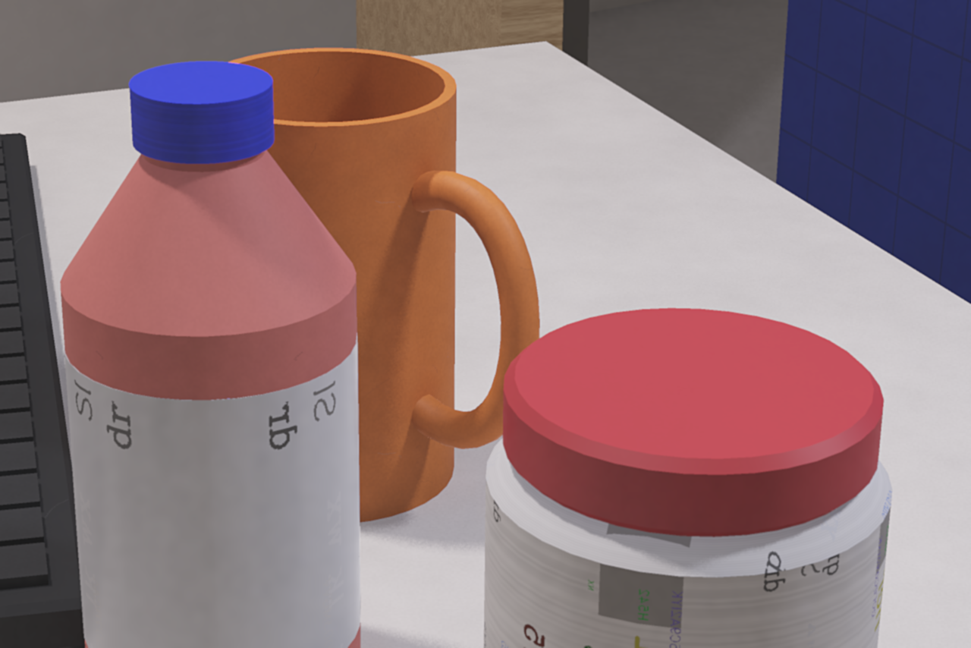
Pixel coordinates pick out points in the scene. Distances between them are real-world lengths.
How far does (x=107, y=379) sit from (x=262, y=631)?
0.219ft

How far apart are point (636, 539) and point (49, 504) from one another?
0.236 meters

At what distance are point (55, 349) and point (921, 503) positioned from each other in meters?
0.272

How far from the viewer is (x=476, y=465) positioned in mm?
625

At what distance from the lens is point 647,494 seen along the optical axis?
1.231ft

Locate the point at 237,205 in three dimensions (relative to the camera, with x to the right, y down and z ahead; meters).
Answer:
(-0.052, -0.025, 0.461)

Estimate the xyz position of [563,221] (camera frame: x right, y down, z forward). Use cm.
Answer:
(2.8, -3.7, 80.3)

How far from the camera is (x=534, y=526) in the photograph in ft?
1.280

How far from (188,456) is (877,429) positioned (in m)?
0.151

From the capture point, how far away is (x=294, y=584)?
48.5cm

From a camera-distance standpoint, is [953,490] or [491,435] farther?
[953,490]

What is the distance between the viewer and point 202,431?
0.463 metres

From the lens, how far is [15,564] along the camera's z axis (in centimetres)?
53.7

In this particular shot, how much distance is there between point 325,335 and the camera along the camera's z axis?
1.541ft

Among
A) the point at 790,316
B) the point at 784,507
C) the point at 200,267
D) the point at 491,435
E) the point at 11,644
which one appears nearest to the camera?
the point at 784,507

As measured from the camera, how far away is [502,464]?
1.337 ft

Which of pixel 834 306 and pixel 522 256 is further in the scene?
pixel 834 306
